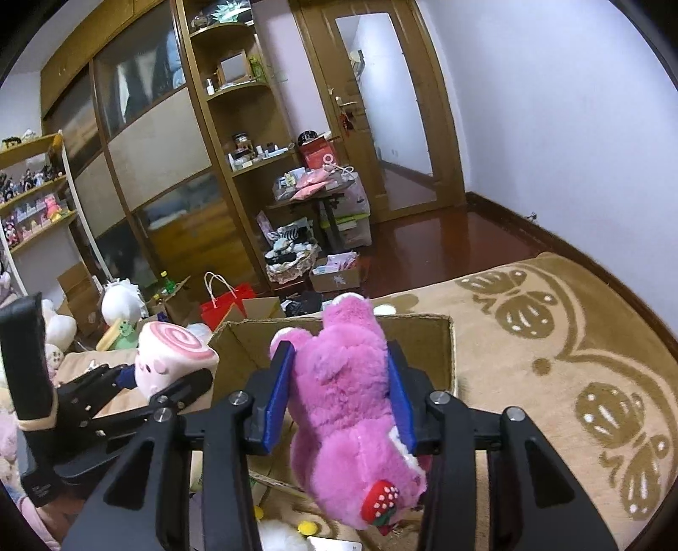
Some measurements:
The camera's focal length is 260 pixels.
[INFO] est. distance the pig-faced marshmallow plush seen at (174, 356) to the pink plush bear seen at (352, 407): 13.0 centimeters.
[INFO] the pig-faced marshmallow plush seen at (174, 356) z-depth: 14.7 centimeters.
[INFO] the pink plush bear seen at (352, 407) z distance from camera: 9.0 centimeters.
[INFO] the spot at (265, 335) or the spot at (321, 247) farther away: The spot at (321, 247).
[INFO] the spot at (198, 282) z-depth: 137.8 centimeters.
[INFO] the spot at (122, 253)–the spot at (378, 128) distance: 203.2 centimeters.
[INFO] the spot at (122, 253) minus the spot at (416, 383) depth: 128.3 centimeters.
